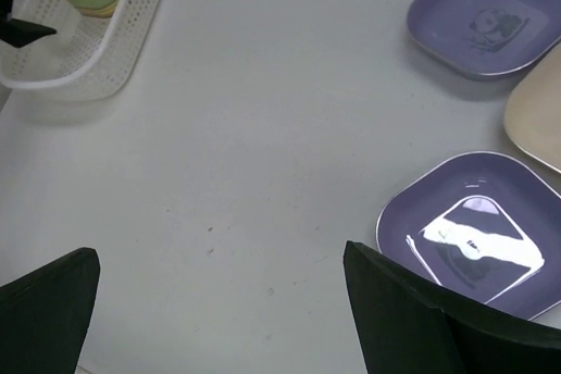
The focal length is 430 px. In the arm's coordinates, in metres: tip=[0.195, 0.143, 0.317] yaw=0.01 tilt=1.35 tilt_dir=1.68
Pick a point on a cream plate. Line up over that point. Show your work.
Cream plate: pixel (544, 108)
Going straight down, the gripper lands at: (368, 346)
Offset right in the image: about 0.193 m
Offset up in the image: about 0.198 m
Image right, in the arm's axes = (cos(yaw), sin(yaw)) = (cos(0.01), sin(0.01)) = (1.000, 0.010)
Image up, in the arm's axes = (-sin(yaw), cos(yaw)) = (-0.010, 1.000)
Move = offset right * image right + offset up * image up = 0.193 * (1.000, 0.010) + 0.198 * (-0.010, 1.000) = (0.191, 0.200) m
Target = tip + move = (0.195, 0.143) + (0.191, 0.200) = (0.386, 0.343) m
Distance to move = sqrt(0.191^2 + 0.200^2) = 0.277 m
Lined up already (within 0.02 m)? 0.277 >= 0.02, so no
